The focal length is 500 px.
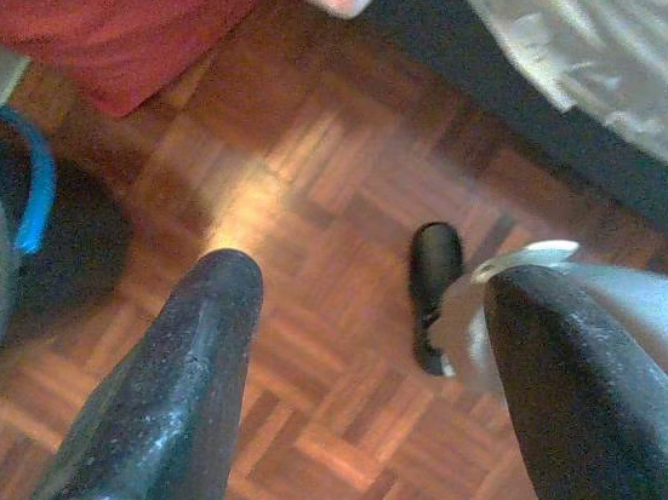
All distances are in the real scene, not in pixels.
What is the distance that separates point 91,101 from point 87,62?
0.185m

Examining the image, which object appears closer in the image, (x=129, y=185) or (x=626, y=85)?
(x=626, y=85)

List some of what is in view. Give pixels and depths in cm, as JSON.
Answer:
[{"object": "parquet floor", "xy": [298, 208], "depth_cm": 65.2}]

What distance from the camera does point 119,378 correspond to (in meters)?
0.062

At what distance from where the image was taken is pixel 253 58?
63.5 centimetres

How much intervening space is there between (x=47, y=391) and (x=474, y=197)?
0.655 m

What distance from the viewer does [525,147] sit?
24.74 inches

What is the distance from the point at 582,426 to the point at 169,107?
2.189 ft

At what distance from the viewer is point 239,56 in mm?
635

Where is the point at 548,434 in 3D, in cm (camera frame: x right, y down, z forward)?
(3.3, 2.9, 7.5)

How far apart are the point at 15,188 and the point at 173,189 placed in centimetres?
27.0

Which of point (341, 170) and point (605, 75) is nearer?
point (605, 75)

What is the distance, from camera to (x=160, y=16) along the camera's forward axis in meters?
0.491

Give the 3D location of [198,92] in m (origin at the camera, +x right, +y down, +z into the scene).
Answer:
(-0.178, -0.206, 0.643)

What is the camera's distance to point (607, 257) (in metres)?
0.639

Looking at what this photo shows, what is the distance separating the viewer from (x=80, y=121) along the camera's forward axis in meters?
0.650

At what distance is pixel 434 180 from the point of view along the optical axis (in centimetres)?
63.8
